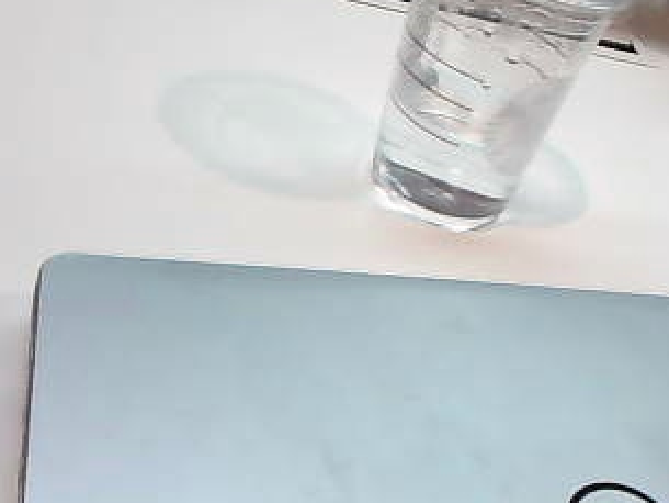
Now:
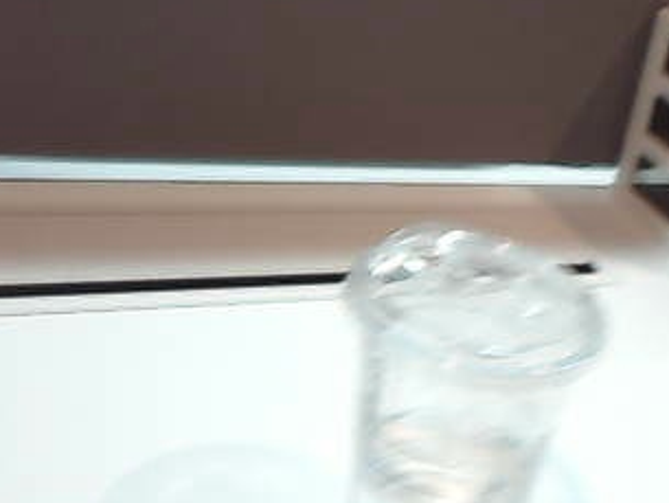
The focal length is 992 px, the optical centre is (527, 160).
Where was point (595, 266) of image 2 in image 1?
[636, 49]
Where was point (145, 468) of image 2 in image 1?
[212, 75]
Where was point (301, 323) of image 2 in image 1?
[360, 19]
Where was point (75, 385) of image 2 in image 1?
[159, 7]
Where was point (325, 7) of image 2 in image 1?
out of view
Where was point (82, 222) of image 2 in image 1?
out of view
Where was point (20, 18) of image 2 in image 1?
out of view
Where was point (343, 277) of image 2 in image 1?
out of view
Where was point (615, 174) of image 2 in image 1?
out of view
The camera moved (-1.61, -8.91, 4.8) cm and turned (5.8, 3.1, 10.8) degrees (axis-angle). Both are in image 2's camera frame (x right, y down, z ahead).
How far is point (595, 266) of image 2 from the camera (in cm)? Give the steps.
Same point in image 1: (636, 49)
Lens distortion: small
Corrected for the turn = (636, 49) rotated by (-5.8, -3.1, -10.8) degrees = (569, 136)
Disparity in y = 136 − 266 = -130 px
Pixels from centre = 136 − 160 = -24 px
Depth = (focal length × move down − pixels from centre × move ahead) ÷ disparity = (992 × (-8.91) − (-24) × 4.8) ÷ (-130) = (-8838.72 − (-115.2)) ÷ (-130) = -8723.52 ÷ (-130) = 67.1 cm
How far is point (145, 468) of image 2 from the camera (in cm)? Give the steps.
Same point in image 1: (212, 75)
Lens distortion: small
Corrected for the turn = (212, 75) rotated by (-5.8, -3.1, -10.8) degrees = (151, 241)
Disparity in y = 241 − 468 = -227 px
Pixels from centre = 241 − 160 = 81 px
Depth = (focal length × move down − pixels from centre × move ahead) ÷ disparity = (992 × (-8.91) − 81 × 4.8) ÷ (-227) = (-8838.72 − 388.8) ÷ (-227) = -9227.52 ÷ (-227) = 40.6 cm
